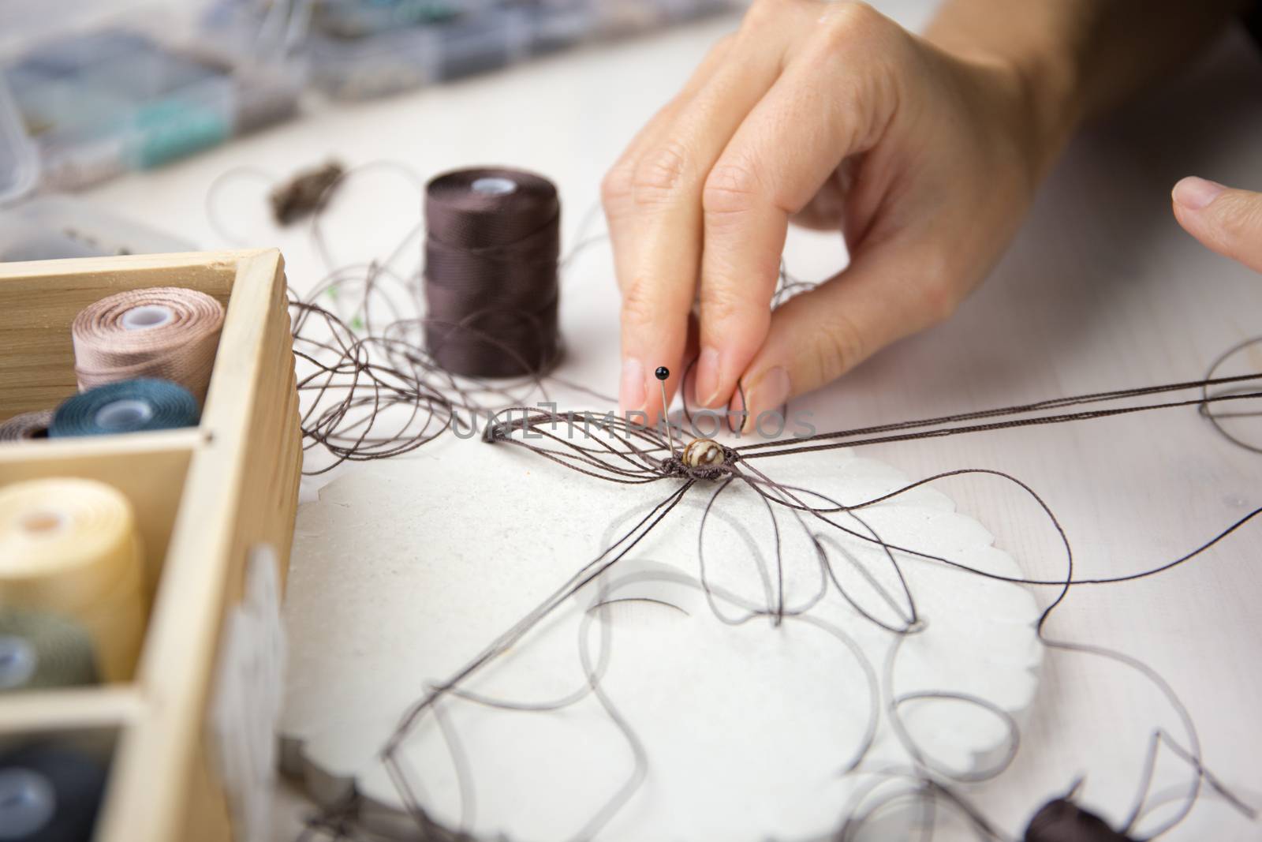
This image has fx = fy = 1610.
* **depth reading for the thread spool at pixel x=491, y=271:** 0.41 m
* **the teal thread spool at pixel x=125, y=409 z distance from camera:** 0.31 m
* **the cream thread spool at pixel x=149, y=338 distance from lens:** 0.32 m
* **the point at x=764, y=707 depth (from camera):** 0.32 m
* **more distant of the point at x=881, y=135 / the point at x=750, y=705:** the point at x=881, y=135
